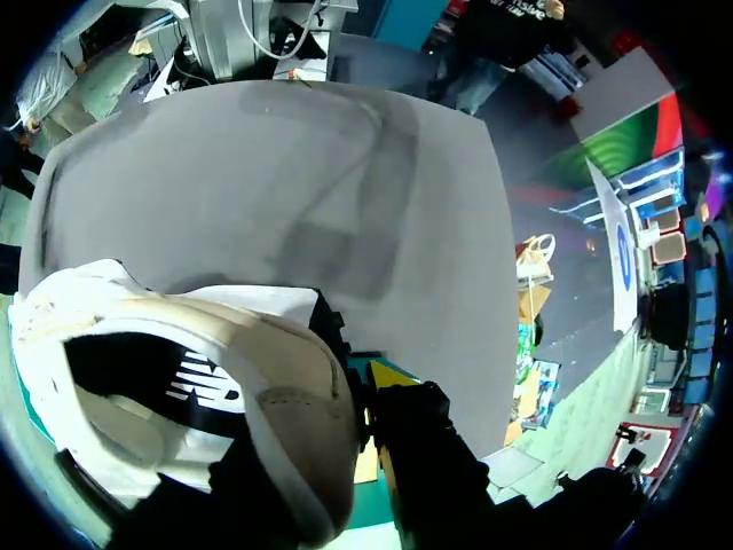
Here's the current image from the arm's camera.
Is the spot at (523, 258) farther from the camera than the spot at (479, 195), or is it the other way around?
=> The spot at (523, 258).
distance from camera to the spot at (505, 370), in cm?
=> 49.0 cm or so.
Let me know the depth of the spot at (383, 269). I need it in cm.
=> 44.1 cm.
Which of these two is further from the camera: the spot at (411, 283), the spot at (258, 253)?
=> My answer is the spot at (411, 283).
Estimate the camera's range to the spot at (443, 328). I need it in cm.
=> The camera is 45.7 cm from the spot at (443, 328).
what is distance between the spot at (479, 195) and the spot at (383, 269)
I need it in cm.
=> About 32.7 cm, straight-line.
